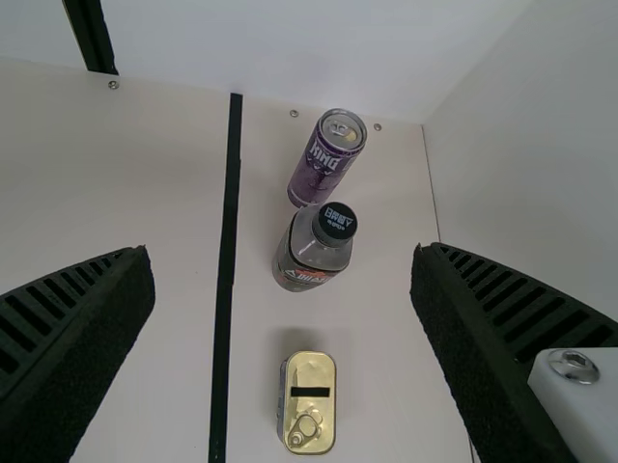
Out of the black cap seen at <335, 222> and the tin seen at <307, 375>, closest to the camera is the black cap.
